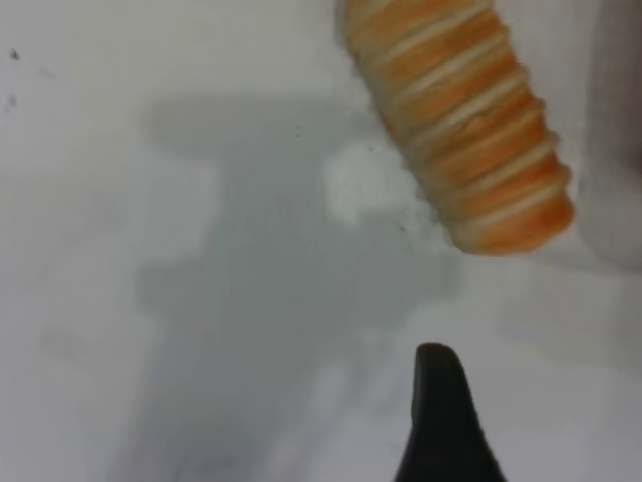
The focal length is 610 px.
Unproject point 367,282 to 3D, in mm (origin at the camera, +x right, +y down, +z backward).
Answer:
(20, 17, -305)

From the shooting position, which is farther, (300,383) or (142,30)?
(300,383)

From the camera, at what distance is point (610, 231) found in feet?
1.032

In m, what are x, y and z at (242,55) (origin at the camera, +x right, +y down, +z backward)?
(-0.040, -0.089, -0.285)

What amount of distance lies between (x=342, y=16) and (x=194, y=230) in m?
0.122

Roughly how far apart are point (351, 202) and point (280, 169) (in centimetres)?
3.8

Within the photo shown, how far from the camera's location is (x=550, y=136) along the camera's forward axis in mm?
270

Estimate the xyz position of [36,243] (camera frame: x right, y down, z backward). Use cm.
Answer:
(-13.4, -0.2, -28.6)

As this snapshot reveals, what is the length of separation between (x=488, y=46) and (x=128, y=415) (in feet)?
0.776

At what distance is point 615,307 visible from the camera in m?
0.320

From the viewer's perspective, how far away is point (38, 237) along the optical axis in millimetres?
286

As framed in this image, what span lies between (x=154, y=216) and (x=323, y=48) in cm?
11.2

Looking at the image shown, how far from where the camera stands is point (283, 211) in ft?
0.971

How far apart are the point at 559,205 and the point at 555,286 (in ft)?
0.198

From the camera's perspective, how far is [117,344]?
0.971ft

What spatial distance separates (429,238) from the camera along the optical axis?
1.002 feet

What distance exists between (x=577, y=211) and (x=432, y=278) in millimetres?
80

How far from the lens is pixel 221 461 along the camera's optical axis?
0.308m

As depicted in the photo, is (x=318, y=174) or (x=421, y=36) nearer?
(x=421, y=36)

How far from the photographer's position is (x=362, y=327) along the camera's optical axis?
30.7 cm

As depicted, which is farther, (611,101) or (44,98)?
(611,101)

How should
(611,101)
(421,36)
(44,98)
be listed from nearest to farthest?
(421,36) < (44,98) < (611,101)

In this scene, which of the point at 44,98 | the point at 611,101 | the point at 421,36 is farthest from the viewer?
the point at 611,101
